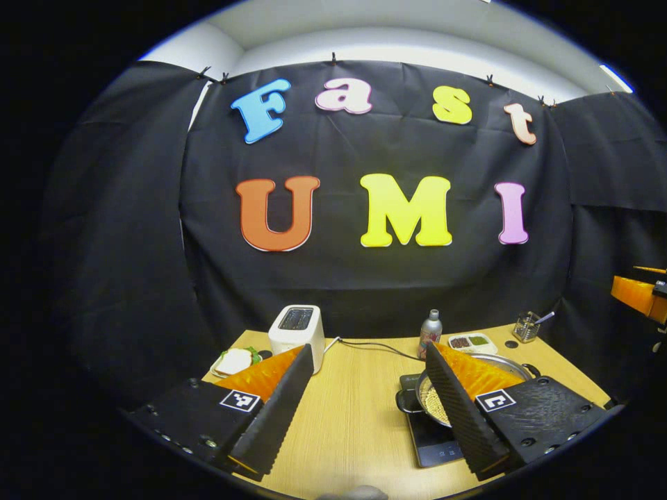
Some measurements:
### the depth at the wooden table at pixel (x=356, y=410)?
About 0.383 metres.

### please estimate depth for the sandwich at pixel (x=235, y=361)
About 0.516 metres.

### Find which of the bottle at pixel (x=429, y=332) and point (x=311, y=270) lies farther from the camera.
Point (x=311, y=270).

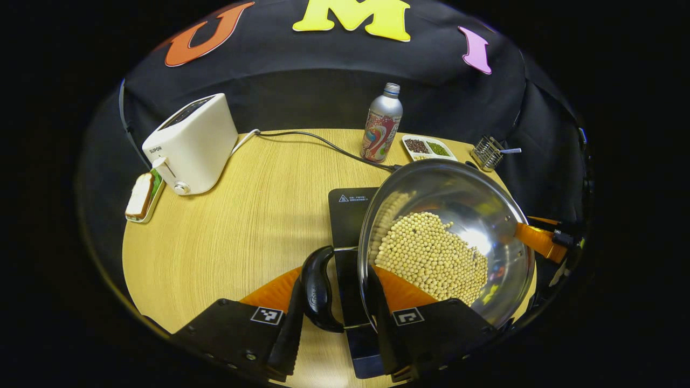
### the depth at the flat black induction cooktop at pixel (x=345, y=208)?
About 0.223 metres.

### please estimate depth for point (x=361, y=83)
About 0.390 metres.

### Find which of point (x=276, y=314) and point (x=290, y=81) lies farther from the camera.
Point (x=290, y=81).

